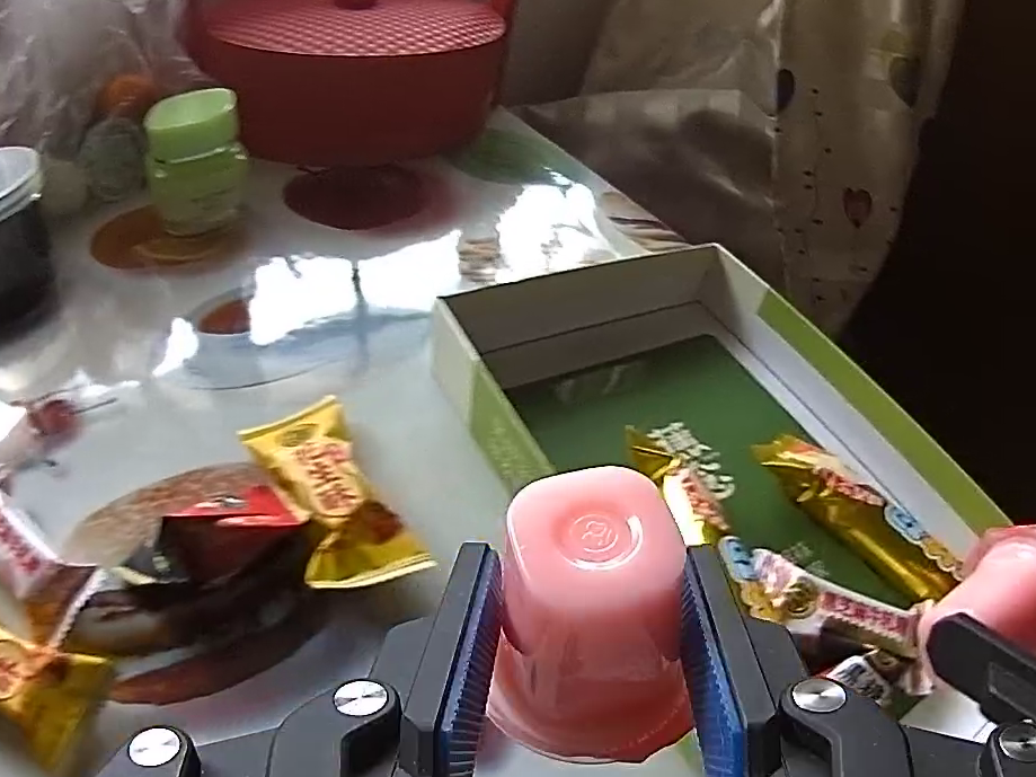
In the camera image, is it false that the yellow snack packet seen at (306, 449) isn't on the pink plastic jelly cup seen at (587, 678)'s right?
A. no
B. yes
A.
Assuming the lens faces south, is the pink plastic jelly cup west or east of the yellow snack packet seen at (306, 449)?
A. west
B. east
A.
